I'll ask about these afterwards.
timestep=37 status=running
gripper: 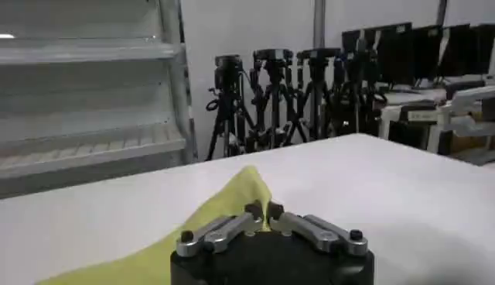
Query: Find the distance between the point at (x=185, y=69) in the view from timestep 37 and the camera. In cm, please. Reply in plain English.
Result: The depth of the point at (x=185, y=69) in the view from timestep 37 is 89.4 centimetres.
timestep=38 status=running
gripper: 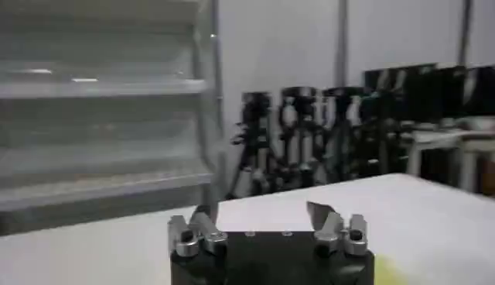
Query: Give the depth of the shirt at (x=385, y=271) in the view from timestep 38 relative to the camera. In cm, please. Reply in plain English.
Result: The range from the camera to the shirt at (x=385, y=271) in the view from timestep 38 is 34.3 centimetres.
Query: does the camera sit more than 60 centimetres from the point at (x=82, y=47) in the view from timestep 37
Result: yes
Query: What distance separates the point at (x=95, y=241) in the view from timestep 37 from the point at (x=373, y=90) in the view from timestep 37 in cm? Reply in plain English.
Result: The distance separating the point at (x=95, y=241) in the view from timestep 37 and the point at (x=373, y=90) in the view from timestep 37 is roughly 146.3 centimetres.
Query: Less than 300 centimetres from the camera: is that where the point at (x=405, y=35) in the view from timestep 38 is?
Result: yes
